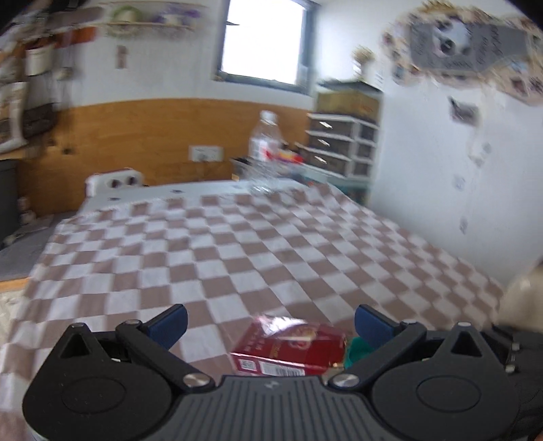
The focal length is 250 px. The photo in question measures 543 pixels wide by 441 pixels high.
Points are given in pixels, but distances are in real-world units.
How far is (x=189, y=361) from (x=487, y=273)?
1.100m

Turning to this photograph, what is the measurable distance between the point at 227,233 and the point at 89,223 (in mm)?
291

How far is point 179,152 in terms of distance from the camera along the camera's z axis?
48.88 inches

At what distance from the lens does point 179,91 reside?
1.097m

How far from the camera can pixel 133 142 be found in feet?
3.588

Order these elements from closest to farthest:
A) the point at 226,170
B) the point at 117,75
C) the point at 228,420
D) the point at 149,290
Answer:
the point at 228,420 → the point at 149,290 → the point at 117,75 → the point at 226,170

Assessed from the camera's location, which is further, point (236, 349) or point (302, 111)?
point (302, 111)

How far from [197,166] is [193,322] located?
4.108 feet

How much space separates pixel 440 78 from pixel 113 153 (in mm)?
1613

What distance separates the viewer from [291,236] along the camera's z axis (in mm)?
444

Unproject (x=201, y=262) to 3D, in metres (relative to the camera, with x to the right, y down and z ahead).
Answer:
(-0.097, 0.021, 0.342)

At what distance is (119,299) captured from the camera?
0.813 feet

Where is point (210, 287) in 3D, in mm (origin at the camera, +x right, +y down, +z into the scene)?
(-73, 48, 294)

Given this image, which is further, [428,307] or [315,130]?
[315,130]

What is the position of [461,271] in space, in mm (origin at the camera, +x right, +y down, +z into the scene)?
(361, 46, 380)

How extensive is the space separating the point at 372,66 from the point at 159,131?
1195 millimetres

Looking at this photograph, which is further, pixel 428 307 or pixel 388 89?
pixel 388 89

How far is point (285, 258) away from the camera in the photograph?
375 mm

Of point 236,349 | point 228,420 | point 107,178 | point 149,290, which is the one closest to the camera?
point 228,420

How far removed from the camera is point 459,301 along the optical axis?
0.299 meters

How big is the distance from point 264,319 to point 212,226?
0.258 metres

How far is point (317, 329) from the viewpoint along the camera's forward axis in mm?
193

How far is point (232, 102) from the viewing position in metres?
1.262
